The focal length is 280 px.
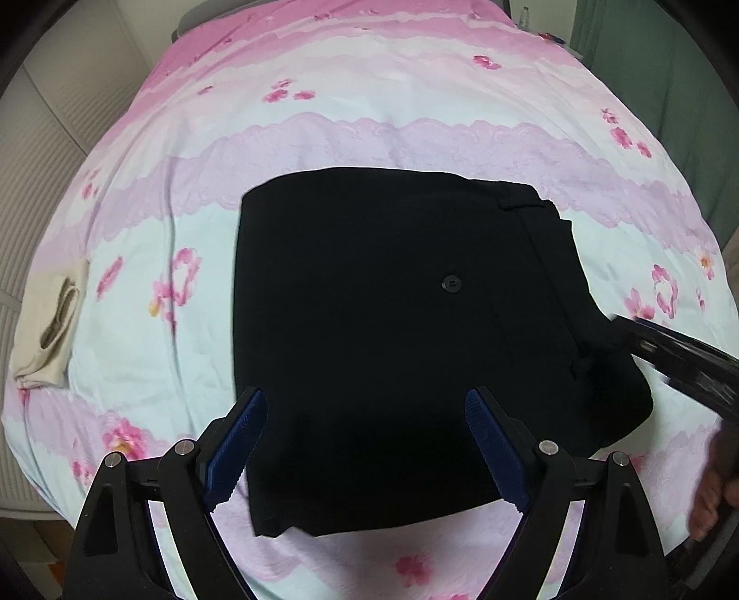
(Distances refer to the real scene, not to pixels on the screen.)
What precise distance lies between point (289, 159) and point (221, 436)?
300 mm

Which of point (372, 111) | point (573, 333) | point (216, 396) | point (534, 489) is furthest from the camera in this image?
point (372, 111)

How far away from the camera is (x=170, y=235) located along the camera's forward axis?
28.8 cm

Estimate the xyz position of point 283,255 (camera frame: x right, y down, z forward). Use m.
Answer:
(-0.069, -0.047, 0.225)

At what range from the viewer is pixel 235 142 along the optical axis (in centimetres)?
30.5

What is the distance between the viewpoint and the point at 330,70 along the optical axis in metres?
0.351

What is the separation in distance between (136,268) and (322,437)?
32.8 cm

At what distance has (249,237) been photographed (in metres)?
0.237

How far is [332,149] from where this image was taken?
0.936ft

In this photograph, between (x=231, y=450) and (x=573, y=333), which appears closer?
(x=231, y=450)

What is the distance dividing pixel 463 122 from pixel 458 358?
0.960 ft

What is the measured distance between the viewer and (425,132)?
28.8 cm

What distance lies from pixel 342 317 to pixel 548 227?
0.209 metres

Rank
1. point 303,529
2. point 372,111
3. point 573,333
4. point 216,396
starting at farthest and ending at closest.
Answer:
1. point 372,111
2. point 216,396
3. point 573,333
4. point 303,529

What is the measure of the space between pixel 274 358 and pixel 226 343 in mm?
66

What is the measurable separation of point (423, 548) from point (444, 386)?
0.140 metres

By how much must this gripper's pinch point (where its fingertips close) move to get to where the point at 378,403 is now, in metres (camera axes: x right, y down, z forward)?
(0.008, 0.030, 0.061)

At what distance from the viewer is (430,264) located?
0.217 m

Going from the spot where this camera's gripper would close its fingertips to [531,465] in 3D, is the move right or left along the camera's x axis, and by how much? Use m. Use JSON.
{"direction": "right", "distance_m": 0.049}

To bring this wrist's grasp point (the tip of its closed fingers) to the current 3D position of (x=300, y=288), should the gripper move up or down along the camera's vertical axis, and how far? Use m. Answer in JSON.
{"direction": "up", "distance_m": 0.053}

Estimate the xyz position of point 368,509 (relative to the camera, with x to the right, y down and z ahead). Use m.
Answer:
(0.001, 0.143, 0.168)

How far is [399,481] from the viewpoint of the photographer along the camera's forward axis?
0.173 m

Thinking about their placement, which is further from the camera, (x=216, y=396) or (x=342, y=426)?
(x=216, y=396)

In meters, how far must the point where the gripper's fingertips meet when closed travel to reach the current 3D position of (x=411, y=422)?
0.077

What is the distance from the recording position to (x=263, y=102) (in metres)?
0.325

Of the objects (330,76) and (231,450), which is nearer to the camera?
(231,450)

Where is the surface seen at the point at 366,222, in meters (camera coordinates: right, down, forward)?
(0.000, -0.074, 0.229)
